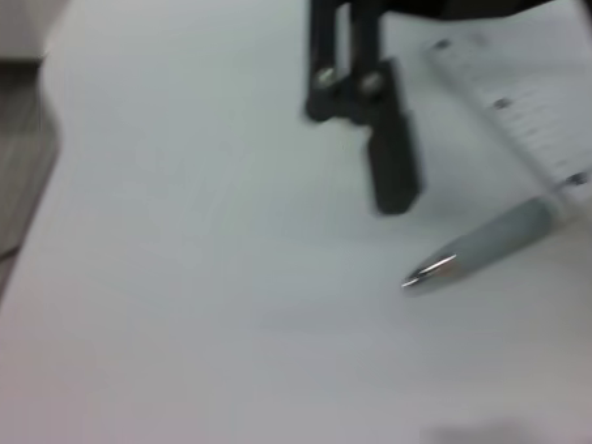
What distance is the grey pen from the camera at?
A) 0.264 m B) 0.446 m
A
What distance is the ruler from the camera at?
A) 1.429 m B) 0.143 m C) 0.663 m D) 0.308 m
D
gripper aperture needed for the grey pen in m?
0.011 m
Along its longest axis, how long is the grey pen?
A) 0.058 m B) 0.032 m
A
